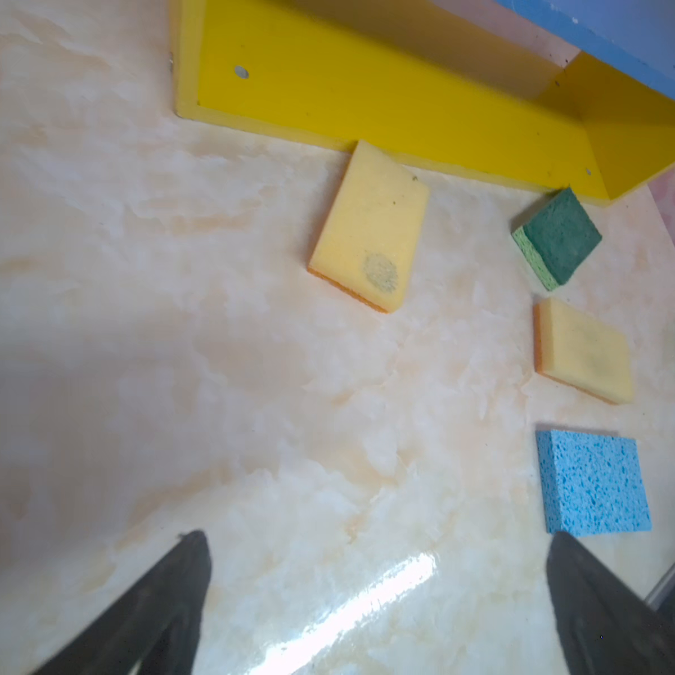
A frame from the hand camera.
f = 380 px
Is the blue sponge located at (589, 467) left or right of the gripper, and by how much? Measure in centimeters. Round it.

right 19 centimeters

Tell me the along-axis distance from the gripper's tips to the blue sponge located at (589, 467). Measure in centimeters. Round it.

approx. 18 centimeters

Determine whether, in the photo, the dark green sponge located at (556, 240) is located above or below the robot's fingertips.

above

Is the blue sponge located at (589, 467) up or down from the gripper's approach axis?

down

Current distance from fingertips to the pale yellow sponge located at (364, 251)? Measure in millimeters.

approx. 202 millimeters

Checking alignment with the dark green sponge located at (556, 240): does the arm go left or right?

right

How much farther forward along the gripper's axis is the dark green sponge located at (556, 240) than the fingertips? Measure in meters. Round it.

approx. 0.33 meters

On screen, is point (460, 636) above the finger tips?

no

